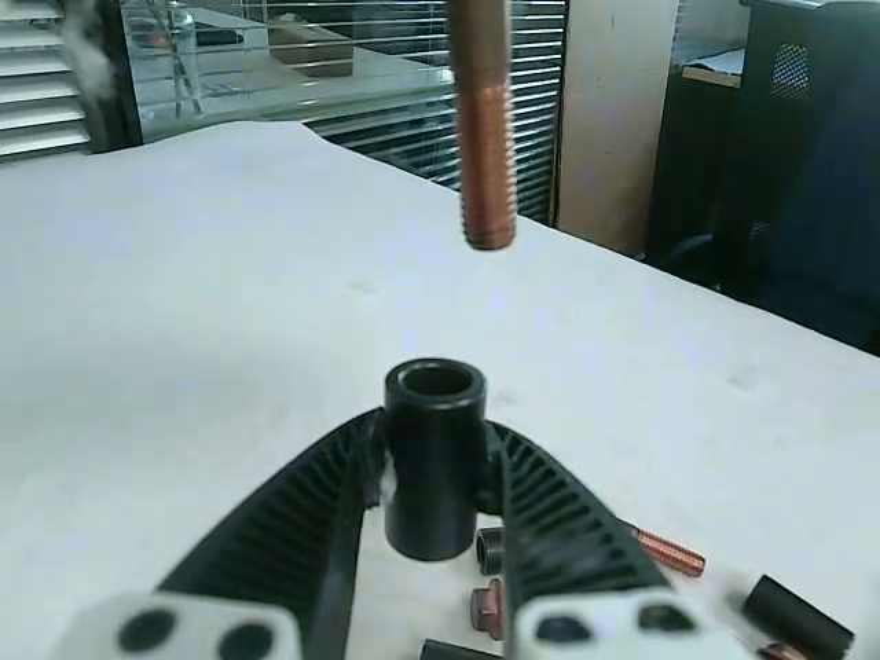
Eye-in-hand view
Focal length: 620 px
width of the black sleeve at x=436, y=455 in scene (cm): 1.9
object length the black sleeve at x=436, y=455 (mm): 42
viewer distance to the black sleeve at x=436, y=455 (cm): 12.1
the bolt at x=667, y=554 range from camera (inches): 9.9
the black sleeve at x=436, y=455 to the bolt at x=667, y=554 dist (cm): 17.1
